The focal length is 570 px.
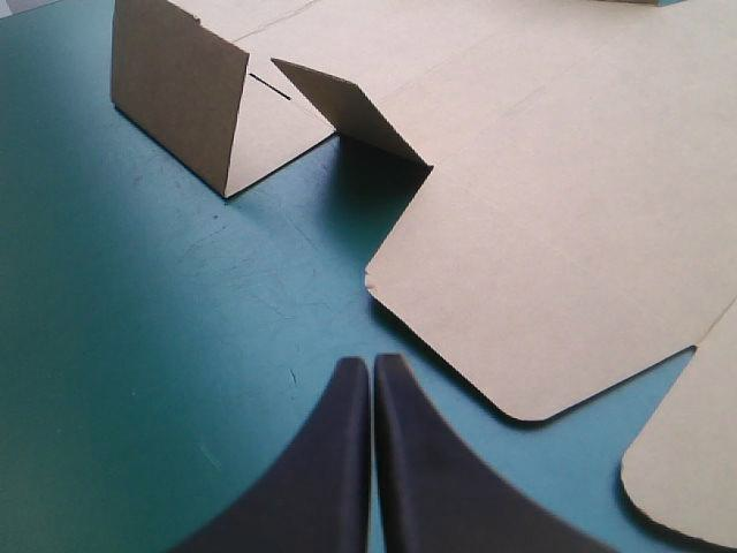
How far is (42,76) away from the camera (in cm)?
52.9

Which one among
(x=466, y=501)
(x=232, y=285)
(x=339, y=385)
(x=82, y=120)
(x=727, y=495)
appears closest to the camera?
(x=466, y=501)

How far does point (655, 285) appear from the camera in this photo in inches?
12.37

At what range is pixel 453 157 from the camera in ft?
1.315

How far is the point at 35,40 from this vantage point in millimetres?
577

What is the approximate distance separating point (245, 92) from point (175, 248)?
0.577 ft

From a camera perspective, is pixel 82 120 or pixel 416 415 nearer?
pixel 416 415

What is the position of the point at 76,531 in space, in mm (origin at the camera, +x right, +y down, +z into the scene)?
(-126, 125, 252)

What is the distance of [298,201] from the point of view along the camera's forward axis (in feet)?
1.261

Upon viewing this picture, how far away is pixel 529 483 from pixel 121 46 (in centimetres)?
41.7

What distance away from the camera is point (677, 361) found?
0.283 metres

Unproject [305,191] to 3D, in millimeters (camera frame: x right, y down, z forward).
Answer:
(-40, -39, 390)

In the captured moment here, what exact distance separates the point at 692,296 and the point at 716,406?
0.210ft

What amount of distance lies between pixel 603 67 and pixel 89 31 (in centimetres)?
48.9

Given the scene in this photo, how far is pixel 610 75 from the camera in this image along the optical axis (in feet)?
1.480

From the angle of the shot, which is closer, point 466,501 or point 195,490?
point 466,501

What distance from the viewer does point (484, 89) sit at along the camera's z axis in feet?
1.485

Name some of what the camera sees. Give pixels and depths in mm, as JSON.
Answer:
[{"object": "box", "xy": [553, 230], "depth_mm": 346}]
